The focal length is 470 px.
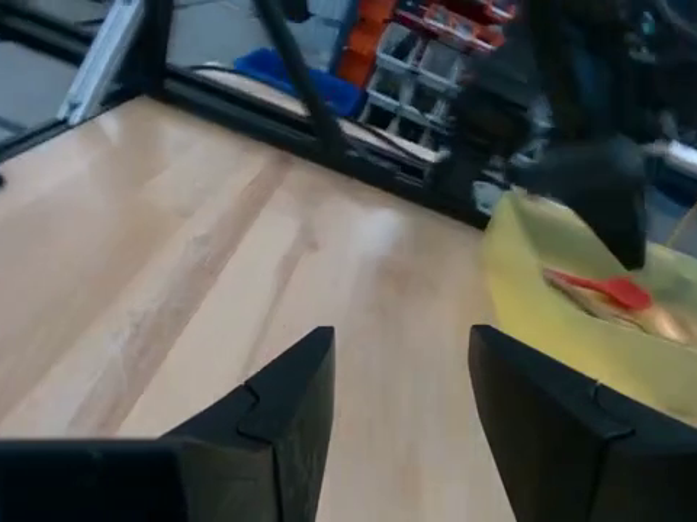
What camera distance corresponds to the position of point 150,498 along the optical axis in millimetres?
36

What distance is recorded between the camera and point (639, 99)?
27.9cm

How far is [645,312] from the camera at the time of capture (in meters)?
0.508

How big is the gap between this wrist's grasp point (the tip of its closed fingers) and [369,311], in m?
0.256

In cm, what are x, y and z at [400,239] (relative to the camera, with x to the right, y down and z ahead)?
(5.0, -2.1, 46.2)

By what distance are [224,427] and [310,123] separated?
1.721ft

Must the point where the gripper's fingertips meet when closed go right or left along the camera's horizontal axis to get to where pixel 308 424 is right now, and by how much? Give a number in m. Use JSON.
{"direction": "left", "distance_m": 0.019}

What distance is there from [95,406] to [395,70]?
207.7 cm

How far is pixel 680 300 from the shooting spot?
52.2 centimetres

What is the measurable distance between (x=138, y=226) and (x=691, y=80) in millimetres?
370

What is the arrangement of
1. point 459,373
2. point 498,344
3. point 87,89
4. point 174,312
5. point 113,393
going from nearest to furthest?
point 498,344 < point 113,393 < point 174,312 < point 459,373 < point 87,89

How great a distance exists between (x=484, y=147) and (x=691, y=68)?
237 millimetres

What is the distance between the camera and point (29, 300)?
26.9cm

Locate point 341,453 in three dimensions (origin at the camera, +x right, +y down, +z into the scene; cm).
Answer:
(-0.4, 10.7, 26.1)

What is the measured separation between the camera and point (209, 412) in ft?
0.215

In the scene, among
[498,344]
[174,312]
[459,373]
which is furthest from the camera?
[459,373]

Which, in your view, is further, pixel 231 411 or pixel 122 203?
pixel 122 203

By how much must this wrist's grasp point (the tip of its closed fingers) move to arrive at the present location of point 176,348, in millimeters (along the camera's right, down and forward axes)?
(-113, 33, 169)

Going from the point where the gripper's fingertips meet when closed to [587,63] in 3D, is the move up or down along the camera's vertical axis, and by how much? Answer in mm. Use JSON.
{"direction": "up", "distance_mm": 137}

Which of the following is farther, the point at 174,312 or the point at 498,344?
the point at 174,312

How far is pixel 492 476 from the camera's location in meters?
0.283

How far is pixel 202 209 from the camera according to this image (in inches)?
15.52

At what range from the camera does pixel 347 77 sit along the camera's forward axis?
2.432m

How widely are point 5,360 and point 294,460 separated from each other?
23.9 centimetres

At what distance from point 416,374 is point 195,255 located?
0.592 feet

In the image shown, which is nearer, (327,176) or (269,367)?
(269,367)

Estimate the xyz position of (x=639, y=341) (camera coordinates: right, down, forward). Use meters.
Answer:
(0.216, 0.060, 0.343)
